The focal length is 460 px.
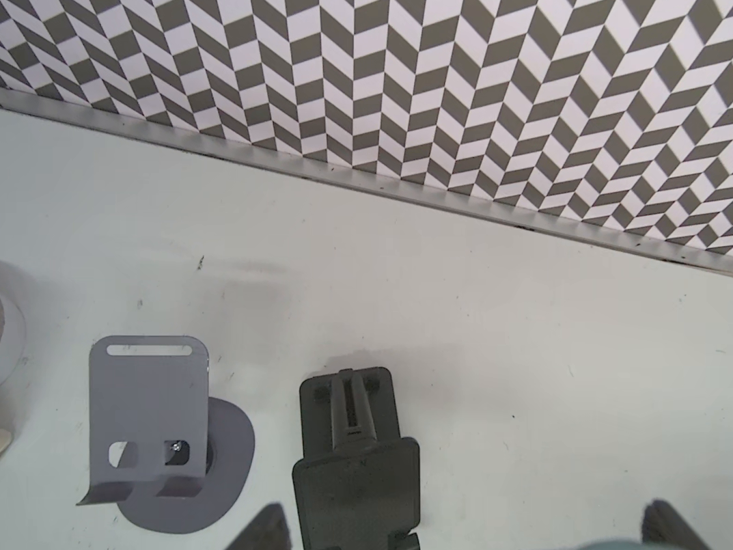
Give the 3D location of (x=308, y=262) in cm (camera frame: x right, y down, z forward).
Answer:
(-4.6, -1.0, 42.2)

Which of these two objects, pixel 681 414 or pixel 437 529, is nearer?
pixel 437 529

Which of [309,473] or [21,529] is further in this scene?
[21,529]

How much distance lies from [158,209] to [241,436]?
0.660 feet

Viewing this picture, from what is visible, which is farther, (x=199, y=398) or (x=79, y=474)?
(x=79, y=474)

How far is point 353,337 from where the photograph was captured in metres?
0.393

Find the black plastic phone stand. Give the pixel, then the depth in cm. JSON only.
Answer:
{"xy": [353, 473], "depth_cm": 26.7}

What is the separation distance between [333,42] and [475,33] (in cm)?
11.2

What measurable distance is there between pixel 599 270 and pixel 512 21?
0.243 metres

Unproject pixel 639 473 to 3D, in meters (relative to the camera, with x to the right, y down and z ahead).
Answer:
(0.228, 0.154, 0.351)

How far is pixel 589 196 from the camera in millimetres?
439

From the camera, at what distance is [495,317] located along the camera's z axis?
1.331ft

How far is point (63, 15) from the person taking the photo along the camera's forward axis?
412 mm

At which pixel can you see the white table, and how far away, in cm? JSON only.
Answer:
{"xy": [561, 361], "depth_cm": 39.0}

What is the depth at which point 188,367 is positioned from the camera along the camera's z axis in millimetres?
280

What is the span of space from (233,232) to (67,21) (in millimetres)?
200

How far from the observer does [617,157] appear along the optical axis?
1.275 ft

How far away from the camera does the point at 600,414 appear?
0.371 m

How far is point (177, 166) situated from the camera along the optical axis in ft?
1.498
